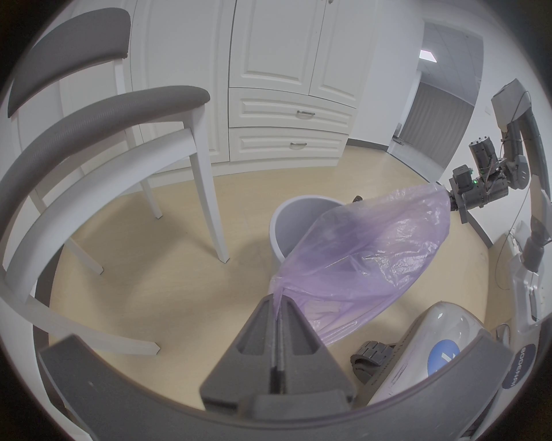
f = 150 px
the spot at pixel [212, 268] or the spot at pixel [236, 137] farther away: The spot at pixel [236, 137]
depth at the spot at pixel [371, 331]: 32.9 centimetres
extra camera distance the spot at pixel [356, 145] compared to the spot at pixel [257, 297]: 129.2 centimetres
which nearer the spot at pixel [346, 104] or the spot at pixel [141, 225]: The spot at pixel [141, 225]
